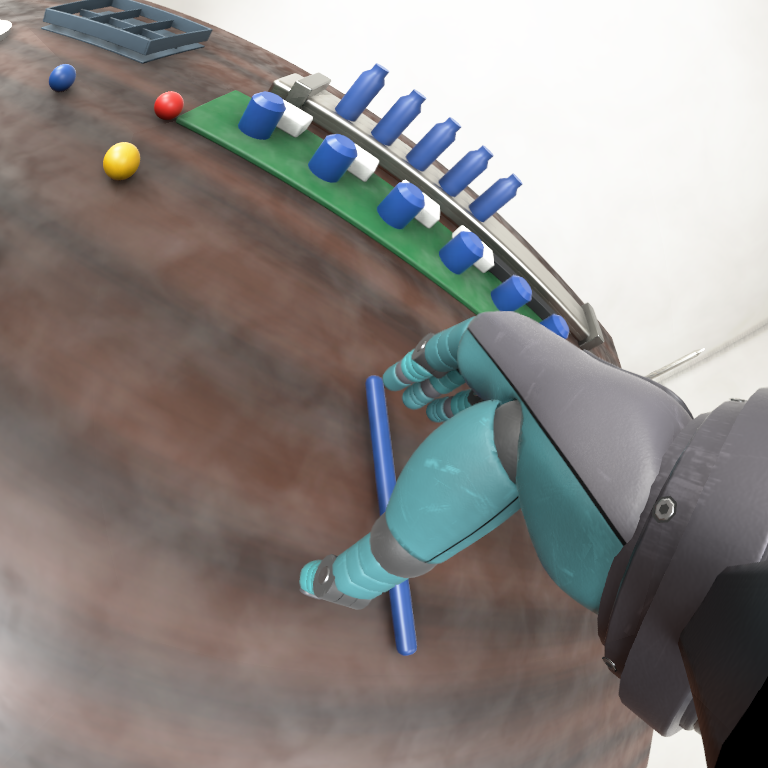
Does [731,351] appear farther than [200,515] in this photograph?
Yes

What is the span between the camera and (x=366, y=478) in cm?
21.9

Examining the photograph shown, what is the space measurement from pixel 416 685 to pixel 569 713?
22.2 cm

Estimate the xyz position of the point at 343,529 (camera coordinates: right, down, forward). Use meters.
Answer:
(-0.023, 0.081, 0.195)

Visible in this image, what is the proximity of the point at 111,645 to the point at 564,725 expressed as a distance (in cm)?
38.2

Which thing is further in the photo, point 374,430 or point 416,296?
point 416,296

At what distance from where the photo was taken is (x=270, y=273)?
24.0 centimetres

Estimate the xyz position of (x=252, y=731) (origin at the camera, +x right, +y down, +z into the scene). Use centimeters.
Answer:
(-6.3, 16.5, 11.3)

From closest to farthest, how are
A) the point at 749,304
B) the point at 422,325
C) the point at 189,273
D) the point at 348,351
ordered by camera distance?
1. the point at 189,273
2. the point at 348,351
3. the point at 422,325
4. the point at 749,304

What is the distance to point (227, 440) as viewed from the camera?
0.581 ft

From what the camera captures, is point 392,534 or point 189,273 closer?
point 392,534

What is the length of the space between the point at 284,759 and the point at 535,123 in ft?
3.63

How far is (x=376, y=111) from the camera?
2.466 ft

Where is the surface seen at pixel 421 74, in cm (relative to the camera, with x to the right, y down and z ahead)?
(8.8, -73.0, 65.7)

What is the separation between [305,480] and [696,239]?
1304 millimetres

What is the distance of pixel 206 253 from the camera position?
213mm

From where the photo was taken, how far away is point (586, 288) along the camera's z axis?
3.538 feet

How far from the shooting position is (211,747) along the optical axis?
0.10 m

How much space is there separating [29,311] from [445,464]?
211 millimetres

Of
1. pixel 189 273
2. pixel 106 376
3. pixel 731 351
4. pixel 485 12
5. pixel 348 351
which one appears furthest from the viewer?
pixel 731 351

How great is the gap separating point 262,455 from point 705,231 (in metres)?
1.33

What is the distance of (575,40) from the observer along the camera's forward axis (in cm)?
50.1

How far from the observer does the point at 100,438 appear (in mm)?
136
